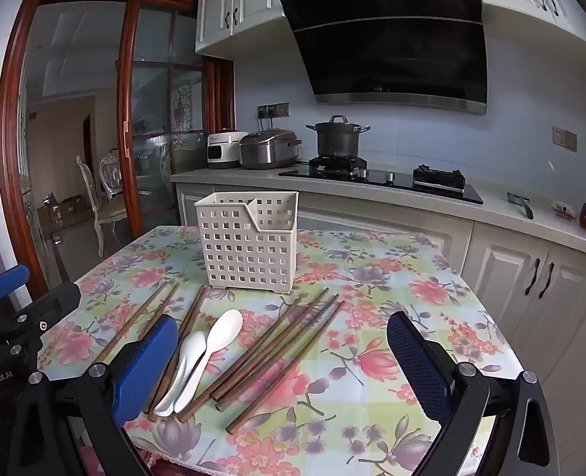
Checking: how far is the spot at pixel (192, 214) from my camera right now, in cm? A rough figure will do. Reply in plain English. Somewhere near 141 centimeters.
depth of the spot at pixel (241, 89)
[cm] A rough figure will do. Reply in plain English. Close to 163 centimeters.
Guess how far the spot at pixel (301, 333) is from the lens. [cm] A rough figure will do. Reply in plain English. Depth: 32 centimeters.
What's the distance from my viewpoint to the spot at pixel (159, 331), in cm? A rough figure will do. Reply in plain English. Close to 9 centimeters.
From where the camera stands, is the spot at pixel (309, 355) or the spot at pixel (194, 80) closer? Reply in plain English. The spot at pixel (309, 355), by the look of it.
